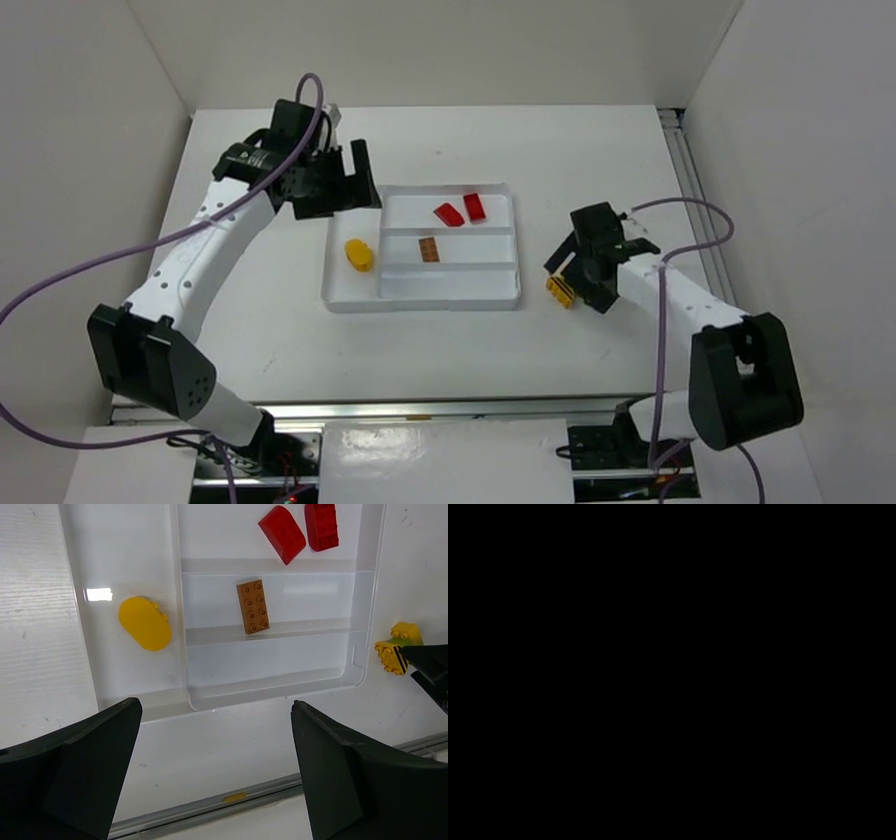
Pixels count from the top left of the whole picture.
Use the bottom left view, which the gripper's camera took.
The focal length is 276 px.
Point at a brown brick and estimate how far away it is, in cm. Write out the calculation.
Pixel: (252, 607)
Edges: (248, 582), (258, 631)
Apparent span = √((258 − 248)² + (631 − 582)²) = 50 px
True span ≈ 6.2 cm
Depth = focal length × true span / apparent span = 276 × 6.2 / 50 = 34.2 cm
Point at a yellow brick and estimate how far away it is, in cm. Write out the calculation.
Pixel: (145, 623)
Edges: (125, 599), (167, 645)
Apparent span = √((167 − 125)² + (645 − 599)²) = 62 px
True span ≈ 6.4 cm
Depth = focal length × true span / apparent span = 276 × 6.4 / 62 = 28.5 cm
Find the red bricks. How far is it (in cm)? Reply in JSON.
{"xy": [281, 533], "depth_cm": 32.6}
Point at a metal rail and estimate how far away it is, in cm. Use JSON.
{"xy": [238, 796], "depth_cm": 44.7}
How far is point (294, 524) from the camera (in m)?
0.327
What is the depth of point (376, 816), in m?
0.066
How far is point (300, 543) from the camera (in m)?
0.337
